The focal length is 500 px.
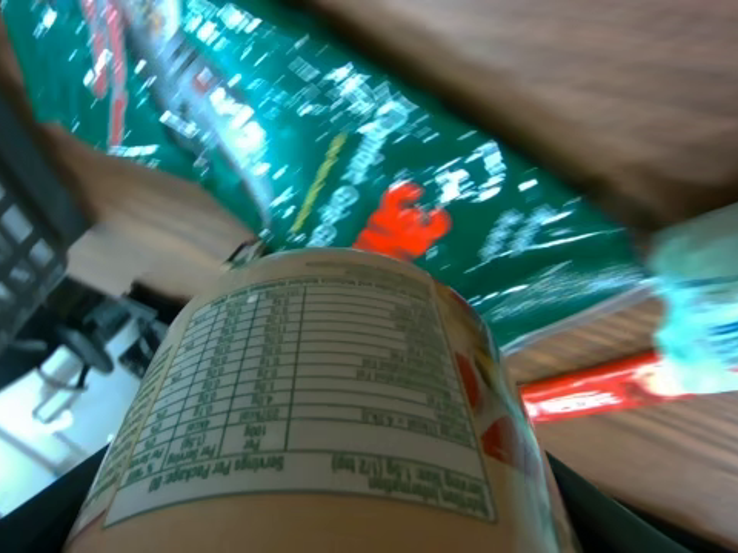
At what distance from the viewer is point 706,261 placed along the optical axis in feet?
0.499

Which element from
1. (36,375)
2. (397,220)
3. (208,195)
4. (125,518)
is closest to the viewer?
(125,518)

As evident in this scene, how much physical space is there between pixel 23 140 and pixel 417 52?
322 mm

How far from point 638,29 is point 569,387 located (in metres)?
0.176

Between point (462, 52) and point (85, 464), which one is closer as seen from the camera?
point (85, 464)

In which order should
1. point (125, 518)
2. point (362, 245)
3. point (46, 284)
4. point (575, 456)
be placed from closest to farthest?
point (125, 518)
point (362, 245)
point (575, 456)
point (46, 284)

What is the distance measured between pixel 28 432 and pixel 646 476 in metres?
3.105

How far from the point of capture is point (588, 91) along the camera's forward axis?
6.41 inches

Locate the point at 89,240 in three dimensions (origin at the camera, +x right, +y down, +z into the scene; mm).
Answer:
(-264, -34, 448)

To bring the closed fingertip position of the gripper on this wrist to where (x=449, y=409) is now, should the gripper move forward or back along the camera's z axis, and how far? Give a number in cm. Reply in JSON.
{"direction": "back", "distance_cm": 2.6}

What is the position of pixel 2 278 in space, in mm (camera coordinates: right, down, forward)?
(-275, 2, 348)

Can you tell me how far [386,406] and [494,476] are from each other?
1.6 centimetres

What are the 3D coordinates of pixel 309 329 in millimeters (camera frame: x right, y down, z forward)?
(-9, 8, 74)

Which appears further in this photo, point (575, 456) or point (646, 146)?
point (575, 456)

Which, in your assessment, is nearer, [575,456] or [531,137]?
[531,137]

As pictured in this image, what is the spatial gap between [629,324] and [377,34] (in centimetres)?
16.1

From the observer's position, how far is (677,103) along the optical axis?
15.5cm

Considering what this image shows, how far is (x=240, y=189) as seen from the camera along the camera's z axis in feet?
0.822

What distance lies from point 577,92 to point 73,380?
2.998 metres

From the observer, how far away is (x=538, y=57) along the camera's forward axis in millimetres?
162

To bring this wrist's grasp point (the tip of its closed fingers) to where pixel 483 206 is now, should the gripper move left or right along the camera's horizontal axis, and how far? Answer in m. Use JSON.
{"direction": "right", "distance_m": 0.052}

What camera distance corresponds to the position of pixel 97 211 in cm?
39.2

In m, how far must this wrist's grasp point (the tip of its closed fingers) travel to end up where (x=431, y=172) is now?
0.125

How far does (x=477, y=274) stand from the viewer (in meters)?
0.221

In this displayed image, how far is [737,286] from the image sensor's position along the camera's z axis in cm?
14.8

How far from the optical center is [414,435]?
6.3 cm

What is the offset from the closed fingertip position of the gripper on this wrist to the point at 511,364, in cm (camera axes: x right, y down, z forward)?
(8.8, 1.5, 19.3)
